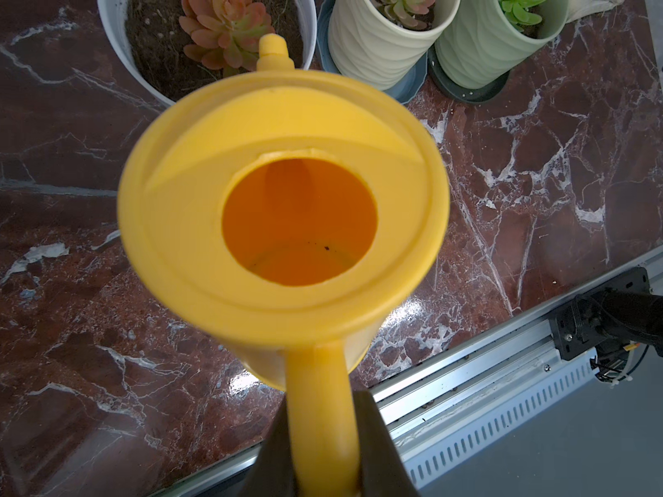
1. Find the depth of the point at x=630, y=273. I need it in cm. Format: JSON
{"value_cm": 44.1}
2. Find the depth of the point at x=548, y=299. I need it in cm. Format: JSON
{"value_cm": 40.9}
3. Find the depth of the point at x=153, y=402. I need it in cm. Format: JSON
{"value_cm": 27.0}
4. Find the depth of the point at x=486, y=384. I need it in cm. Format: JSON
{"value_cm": 37.6}
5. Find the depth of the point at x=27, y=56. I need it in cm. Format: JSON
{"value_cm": 24.2}
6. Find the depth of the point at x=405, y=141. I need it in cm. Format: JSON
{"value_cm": 7.8}
